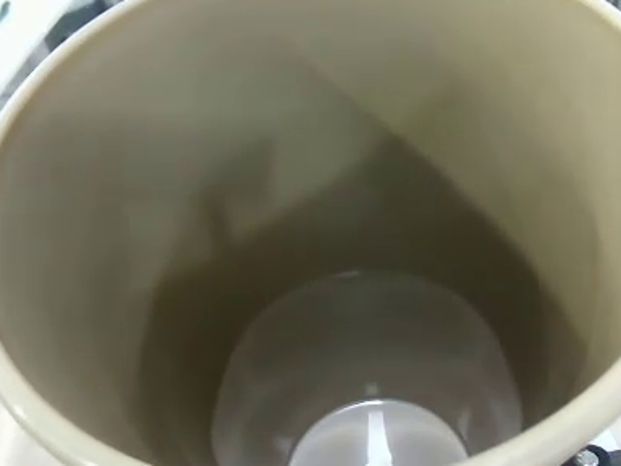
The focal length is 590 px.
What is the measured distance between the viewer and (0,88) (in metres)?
0.64

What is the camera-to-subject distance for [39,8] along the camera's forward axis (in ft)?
2.55

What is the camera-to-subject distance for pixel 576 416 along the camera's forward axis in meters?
0.05

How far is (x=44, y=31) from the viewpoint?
72.4cm
